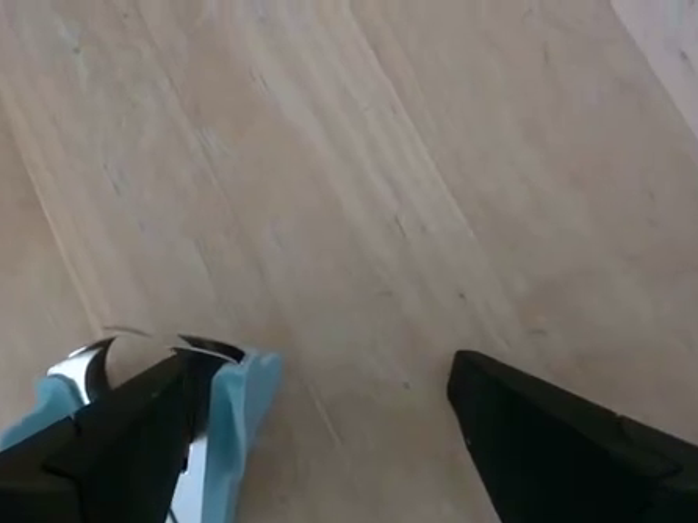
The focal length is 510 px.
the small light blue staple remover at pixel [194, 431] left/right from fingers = Left: 2.7 centimeters
